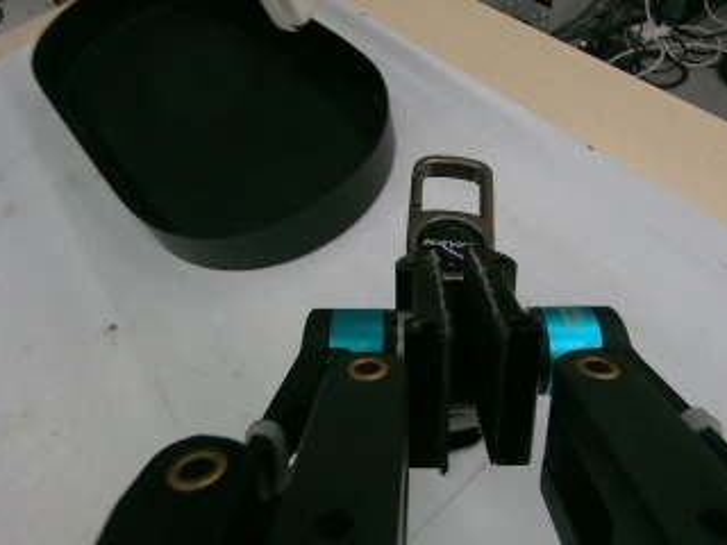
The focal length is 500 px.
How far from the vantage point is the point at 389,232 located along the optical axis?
0.818 feet

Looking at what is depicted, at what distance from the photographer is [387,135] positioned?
0.249 meters

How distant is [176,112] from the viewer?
1.082ft

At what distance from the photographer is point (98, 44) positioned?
0.391m

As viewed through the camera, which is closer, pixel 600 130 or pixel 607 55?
pixel 600 130

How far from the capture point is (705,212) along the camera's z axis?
0.725 feet

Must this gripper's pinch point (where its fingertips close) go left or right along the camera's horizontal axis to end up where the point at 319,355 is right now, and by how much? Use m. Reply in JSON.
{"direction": "left", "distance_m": 0.025}

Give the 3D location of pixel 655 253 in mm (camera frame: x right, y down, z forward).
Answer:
(133, -9, 215)

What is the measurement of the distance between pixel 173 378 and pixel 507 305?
0.188 metres

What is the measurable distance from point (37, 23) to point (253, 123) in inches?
12.41

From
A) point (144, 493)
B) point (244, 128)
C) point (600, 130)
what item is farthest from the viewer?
point (244, 128)

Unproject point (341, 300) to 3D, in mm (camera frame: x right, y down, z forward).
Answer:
(-10, 13, 234)

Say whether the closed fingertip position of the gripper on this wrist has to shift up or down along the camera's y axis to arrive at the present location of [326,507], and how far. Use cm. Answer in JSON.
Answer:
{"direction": "down", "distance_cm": 1.7}

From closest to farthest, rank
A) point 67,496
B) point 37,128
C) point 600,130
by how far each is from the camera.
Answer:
point 67,496, point 600,130, point 37,128

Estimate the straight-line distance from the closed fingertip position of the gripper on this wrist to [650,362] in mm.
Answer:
131

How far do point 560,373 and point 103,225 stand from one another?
0.284 m

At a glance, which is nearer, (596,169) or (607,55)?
(596,169)

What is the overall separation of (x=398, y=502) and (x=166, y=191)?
0.278 meters

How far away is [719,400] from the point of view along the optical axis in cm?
17.9

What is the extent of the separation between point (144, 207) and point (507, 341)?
0.261 metres

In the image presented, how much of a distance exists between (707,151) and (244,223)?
25.9 cm

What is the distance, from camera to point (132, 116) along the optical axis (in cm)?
33.7

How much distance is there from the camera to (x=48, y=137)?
344mm

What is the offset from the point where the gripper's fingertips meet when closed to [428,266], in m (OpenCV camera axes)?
(-0.003, -0.008, -0.005)

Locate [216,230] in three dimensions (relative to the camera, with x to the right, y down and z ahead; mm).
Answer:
(-77, -22, 269)

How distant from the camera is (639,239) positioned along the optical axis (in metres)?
0.220

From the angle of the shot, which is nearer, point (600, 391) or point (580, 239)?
point (600, 391)
